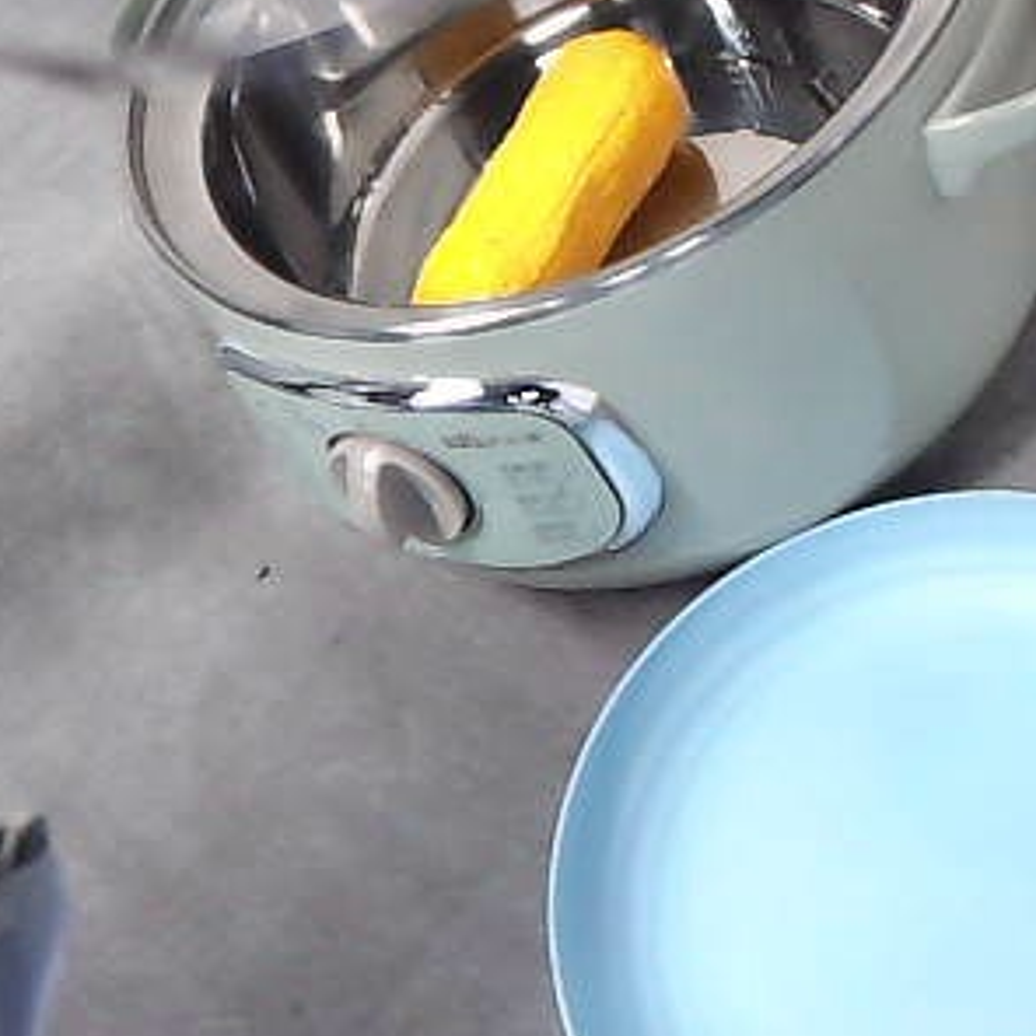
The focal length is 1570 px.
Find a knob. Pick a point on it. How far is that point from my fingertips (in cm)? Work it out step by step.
Where the fingertips would meet: at (618, 859), depth ≈ 13.4 cm
Knob: at (400, 498), depth ≈ 39.7 cm
Ahead = object depth - fingertip depth = 39.7 - 13.4 = 26.3 cm
Right of the fingertips ≈ -5.5 cm
Down from the fingertips ≈ -4.0 cm
Straight-line distance = √(ahead² + right² + down²) = √(26.3² + (-5.5)² + (-4.0)²) = 27.2 cm
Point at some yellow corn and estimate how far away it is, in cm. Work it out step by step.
Pixel: (596, 131)
Edge pixels: (498, 150), (616, 225)
Apparent size = √((616 - 498)² + (225 - 150)²) = 140 px
Real size ≈ 3.9 cm
Depth = focal length × real size / apparent size = 1570 × 3.9 / 140 = 43.7 cm
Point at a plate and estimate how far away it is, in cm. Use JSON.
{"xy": [866, 1013], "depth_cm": 37.1}
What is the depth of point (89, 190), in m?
0.663
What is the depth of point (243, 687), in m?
0.495
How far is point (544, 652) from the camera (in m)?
0.463
